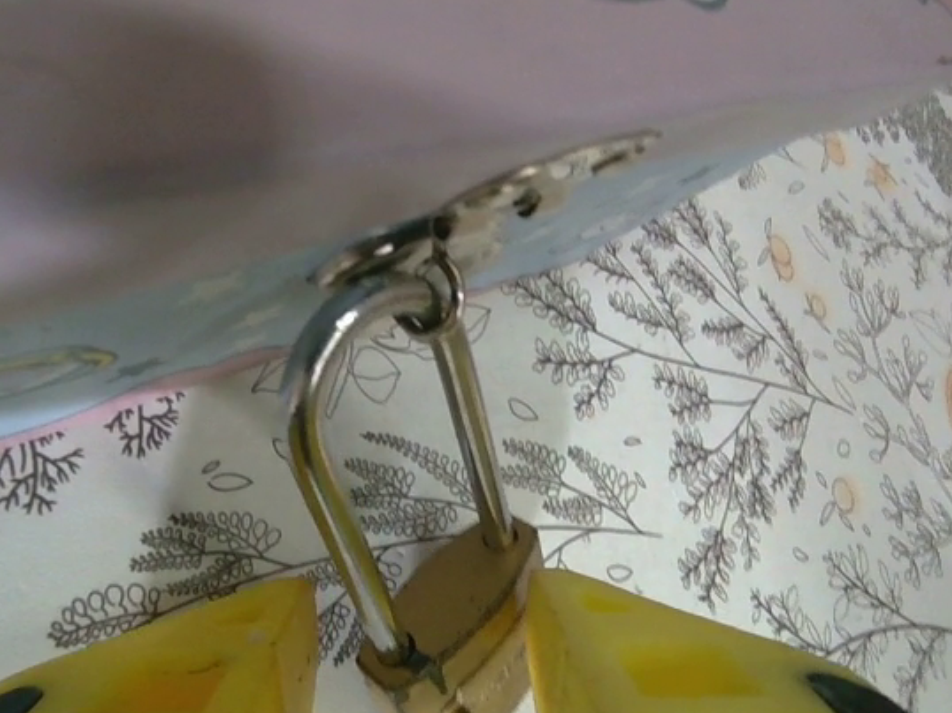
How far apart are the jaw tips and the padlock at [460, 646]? ~7 mm
